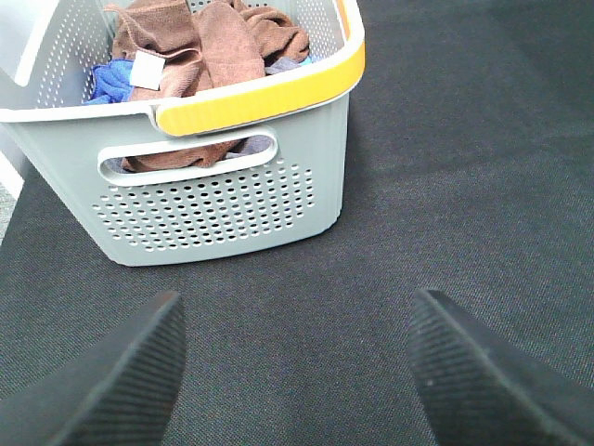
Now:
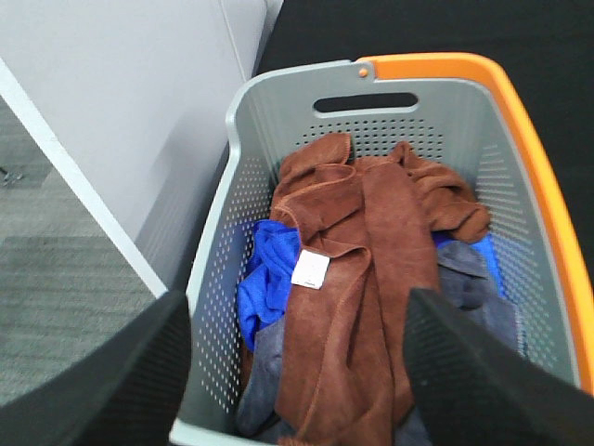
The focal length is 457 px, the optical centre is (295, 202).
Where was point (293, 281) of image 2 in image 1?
[133, 85]
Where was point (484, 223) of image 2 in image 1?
[305, 44]
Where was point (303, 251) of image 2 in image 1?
[138, 52]
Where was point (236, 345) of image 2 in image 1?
hidden
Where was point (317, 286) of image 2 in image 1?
[156, 88]
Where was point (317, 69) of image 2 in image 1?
out of view
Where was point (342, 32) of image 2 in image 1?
out of view
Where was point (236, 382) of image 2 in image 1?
hidden
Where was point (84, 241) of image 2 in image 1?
out of view
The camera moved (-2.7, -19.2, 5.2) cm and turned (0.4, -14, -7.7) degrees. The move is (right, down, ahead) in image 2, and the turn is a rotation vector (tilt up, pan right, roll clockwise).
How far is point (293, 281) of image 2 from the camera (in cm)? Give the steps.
In image 1: (133, 85)
Lens distortion: small
With the camera's turn undone = (133, 85) rotated by (-0.4, 14, 7.7) degrees = (266, 82)
Shift in y = 82 - 281 = -199 px
Pixels from centre = 82 - 202 = -120 px
Depth = (focal length * move down - pixels from centre * move ahead) / shift = (457 * (-19.2) - (-120) * 5.2) / (-199) = (-8774.4 - (-624)) / (-199) = -8150.4 / (-199) = 41.0 cm
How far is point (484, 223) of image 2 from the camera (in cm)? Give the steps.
In image 1: (305, 44)
Lens distortion: small
With the camera's turn undone = (305, 44) rotated by (-0.4, 14, 7.7) degrees = (441, 52)
Shift in y = 52 - 223 = -171 px
Pixels from centre = 52 - 202 = -150 px
Depth = (focal length * move down - pixels from centre * move ahead) / shift = (457 * (-19.2) - (-150) * 5.2) / (-171) = (-8774.4 - (-780)) / (-171) = -7994.4 / (-171) = 46.8 cm
